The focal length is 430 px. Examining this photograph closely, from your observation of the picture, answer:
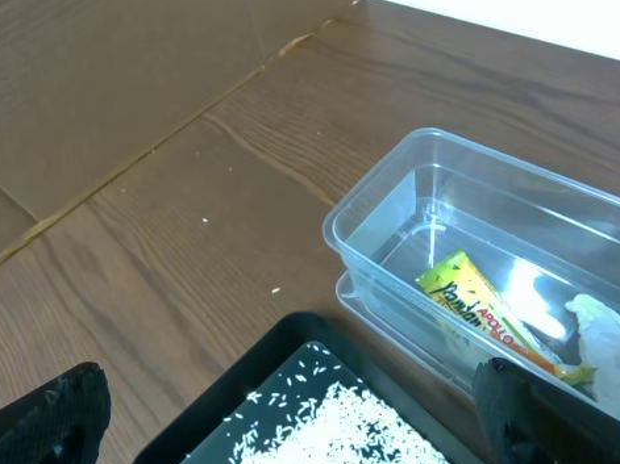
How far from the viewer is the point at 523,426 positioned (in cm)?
7.5

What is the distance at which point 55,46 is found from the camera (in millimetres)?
442

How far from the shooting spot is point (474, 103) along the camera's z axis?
50.5 centimetres

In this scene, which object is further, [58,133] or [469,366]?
[58,133]

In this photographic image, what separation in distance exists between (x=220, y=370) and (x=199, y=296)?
0.082m

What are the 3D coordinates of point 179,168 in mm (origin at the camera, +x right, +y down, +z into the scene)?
(-167, -81, 539)

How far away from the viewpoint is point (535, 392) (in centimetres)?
7.6

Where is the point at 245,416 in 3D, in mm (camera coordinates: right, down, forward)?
(-52, 147, 337)

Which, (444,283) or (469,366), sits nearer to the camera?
(469,366)

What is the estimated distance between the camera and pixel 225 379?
12.72 inches

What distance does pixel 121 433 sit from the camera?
353 millimetres

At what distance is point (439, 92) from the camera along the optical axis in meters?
0.529

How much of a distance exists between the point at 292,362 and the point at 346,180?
0.210 m

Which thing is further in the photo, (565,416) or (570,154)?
(570,154)

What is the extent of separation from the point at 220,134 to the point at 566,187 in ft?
1.343

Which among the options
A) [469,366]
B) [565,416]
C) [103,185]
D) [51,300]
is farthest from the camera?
[103,185]

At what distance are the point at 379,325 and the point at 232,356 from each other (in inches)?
5.19

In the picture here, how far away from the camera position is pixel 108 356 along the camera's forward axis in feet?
1.310

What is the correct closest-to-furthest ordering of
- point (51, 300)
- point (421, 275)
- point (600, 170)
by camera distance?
point (421, 275) → point (600, 170) → point (51, 300)

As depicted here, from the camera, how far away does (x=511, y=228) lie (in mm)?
363

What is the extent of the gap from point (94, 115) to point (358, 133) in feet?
1.051

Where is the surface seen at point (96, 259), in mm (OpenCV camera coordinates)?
(-244, 32, 476)

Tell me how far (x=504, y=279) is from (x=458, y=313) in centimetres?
5.4
